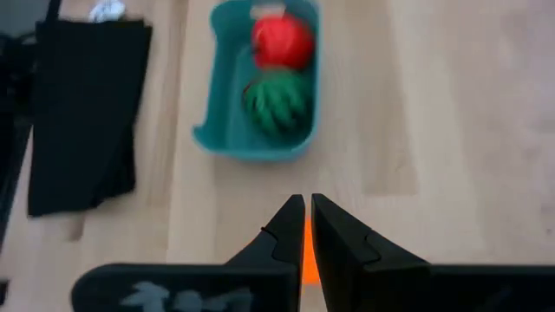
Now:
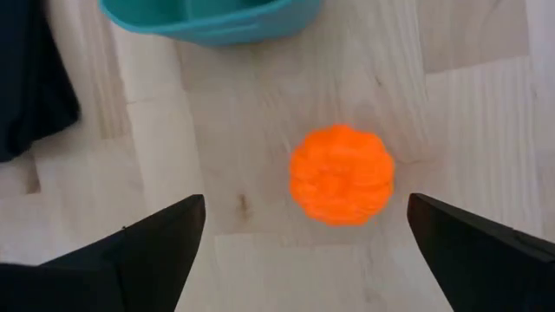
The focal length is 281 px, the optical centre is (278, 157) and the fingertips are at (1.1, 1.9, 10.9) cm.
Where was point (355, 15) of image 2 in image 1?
[326, 160]
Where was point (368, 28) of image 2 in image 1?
[332, 167]
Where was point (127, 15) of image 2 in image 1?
[205, 141]
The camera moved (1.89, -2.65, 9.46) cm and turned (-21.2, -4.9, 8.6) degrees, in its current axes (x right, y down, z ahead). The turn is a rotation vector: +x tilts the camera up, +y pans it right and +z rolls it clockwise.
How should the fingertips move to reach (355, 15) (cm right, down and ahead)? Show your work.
In image 1: (326, 160)
Lens distortion: small, but there's too little parallax to triangulate reliably
Depth ≈ 15.3 cm
Right of the camera = (x − centre x) × depth / focal length = (355 − 278) × 15.3 / 281 = 4.2 cm
Down from the camera = (y − centre y) × depth / focal length = (15 − 157) × 15.3 / 281 = -7.7 cm
Offset = (right, down, depth) − fingertips = (4.2, -7.7, 15.3) − (1.1, 1.9, 10.9) = (3.1, -9.6, 4.4) cm
Between the fingers? no
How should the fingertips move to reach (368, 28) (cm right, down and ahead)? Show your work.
In image 1: (332, 167)
Lens distortion: small, but there's too little parallax to triangulate reliably
Depth ≈ 15.2 cm
Right of the camera = (x − centre x) × depth / focal length = (368 − 278) × 15.2 / 281 = 4.9 cm
Down from the camera = (y − centre y) × depth / focal length = (28 − 157) × 15.2 / 281 = -7.0 cm
Offset = (right, down, depth) − fingertips = (4.9, -7.0, 15.2) − (1.1, 1.9, 10.9) = (3.8, -8.9, 4.3) cm
Between the fingers? no
